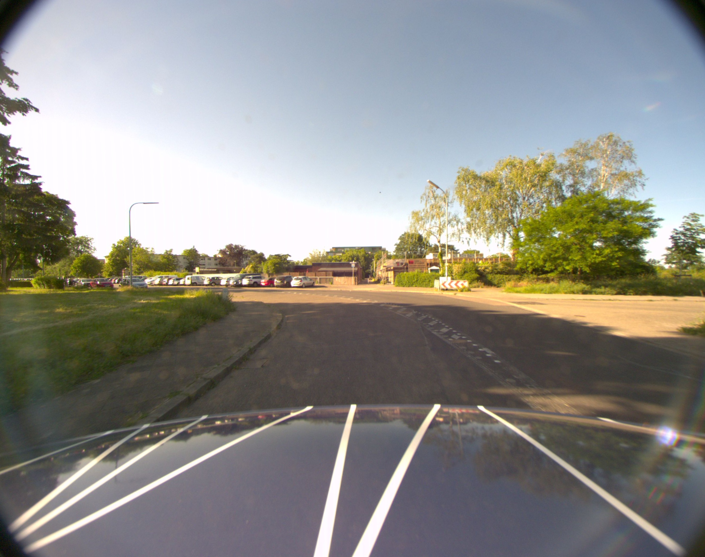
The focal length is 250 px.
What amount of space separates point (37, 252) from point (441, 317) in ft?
143

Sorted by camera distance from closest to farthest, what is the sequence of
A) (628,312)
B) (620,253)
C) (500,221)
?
(628,312) → (620,253) → (500,221)

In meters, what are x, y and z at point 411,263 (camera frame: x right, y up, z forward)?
(7.72, 2.45, 33.30)

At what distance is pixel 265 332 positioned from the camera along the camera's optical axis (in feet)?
23.9

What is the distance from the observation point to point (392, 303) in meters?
13.3

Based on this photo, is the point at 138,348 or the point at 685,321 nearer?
the point at 138,348

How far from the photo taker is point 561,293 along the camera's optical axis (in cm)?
1613

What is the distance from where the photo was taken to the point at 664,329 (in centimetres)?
700

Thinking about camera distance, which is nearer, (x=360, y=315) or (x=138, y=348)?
(x=138, y=348)

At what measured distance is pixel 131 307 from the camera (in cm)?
1082

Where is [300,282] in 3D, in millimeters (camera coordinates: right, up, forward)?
(-6756, -125, 31594)

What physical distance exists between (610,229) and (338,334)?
16.3 metres

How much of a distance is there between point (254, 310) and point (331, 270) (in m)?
26.5

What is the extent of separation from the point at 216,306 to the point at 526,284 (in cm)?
2442

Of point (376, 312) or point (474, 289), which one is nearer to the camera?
point (376, 312)

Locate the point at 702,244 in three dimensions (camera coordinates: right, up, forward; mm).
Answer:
(22246, 2326, 15776)

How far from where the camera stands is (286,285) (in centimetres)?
3264

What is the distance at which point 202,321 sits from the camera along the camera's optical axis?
779 cm

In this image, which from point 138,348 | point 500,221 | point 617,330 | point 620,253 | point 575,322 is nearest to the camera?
point 138,348

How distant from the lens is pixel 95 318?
8.29m

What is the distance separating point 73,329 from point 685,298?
1038 inches

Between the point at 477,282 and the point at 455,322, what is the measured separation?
668 inches

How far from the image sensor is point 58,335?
19.1 ft
